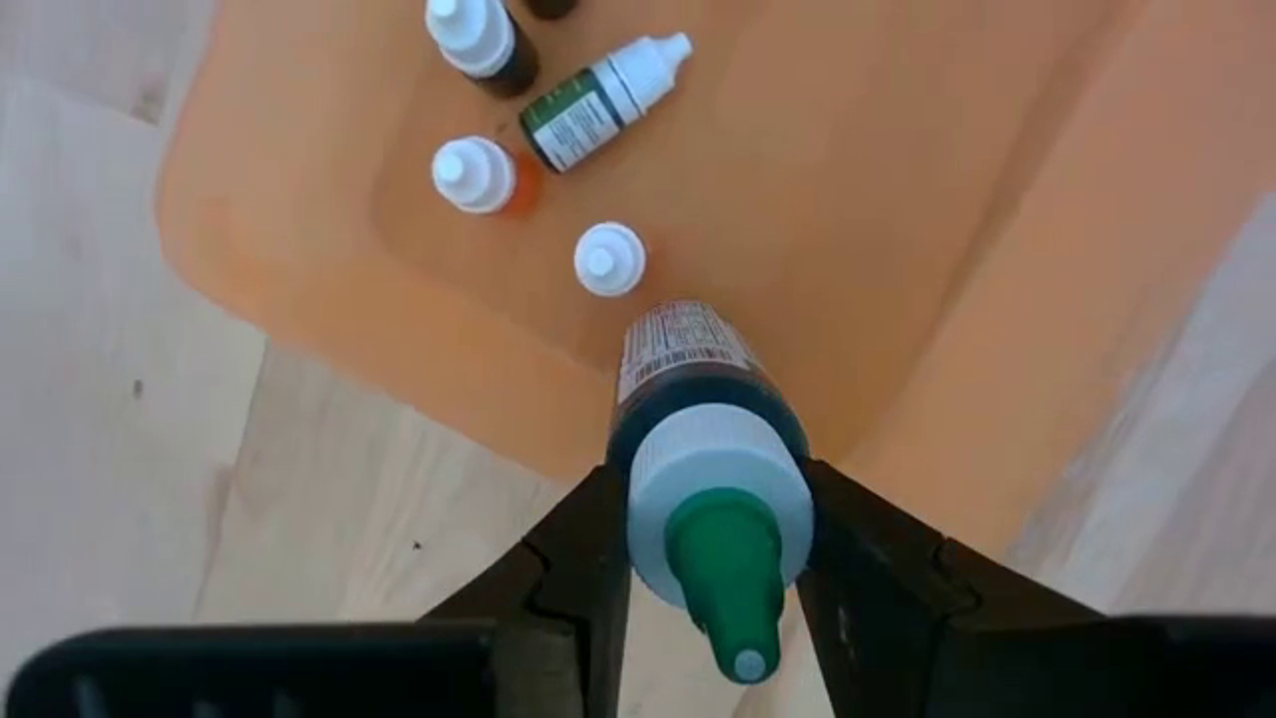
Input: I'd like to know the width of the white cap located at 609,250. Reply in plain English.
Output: Around 17 mm, I'd say.
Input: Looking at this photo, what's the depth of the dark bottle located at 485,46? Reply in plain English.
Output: The depth is 144 mm.
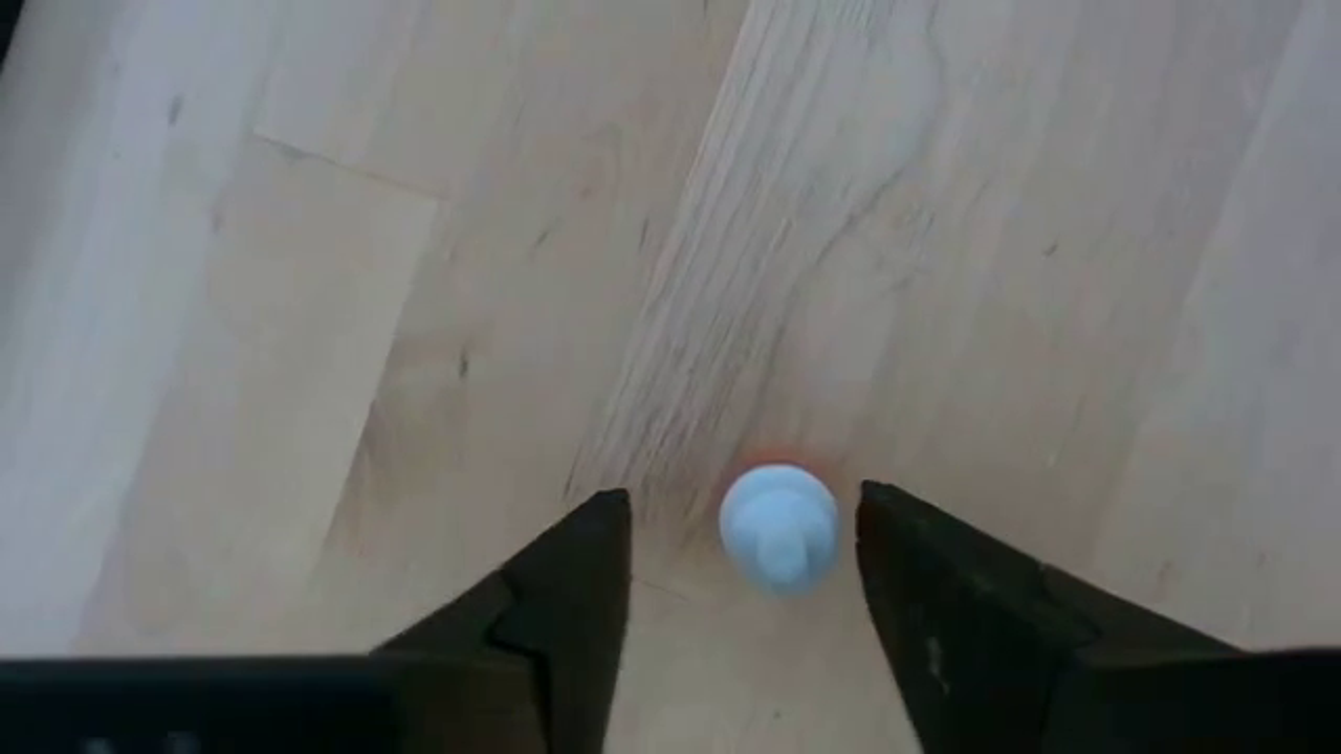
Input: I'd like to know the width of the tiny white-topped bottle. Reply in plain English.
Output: Around 15 mm, I'd say.
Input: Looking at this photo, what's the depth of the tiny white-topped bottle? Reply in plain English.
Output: The depth is 85 mm.
